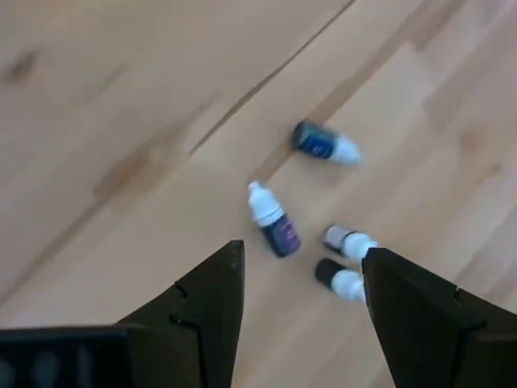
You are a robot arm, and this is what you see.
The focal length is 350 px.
After a 7 centimeters push forward along its pointing axis, is the end effector still shy of the white cap at (346, 155)? Return a boolean. Answer: True
How far forward is the small bottle at (269, 217), measured from the fingertips along where the gripper points (centimetres)? Answer: 9.3
The white cap at (346, 155) is the target. How far do I shift sideways and vertically to align (centimetres)? Positive means left and down. Answer: (-3.3, -0.5)
left or right of the gripper, the small bottle at (269, 217)? Answer: left
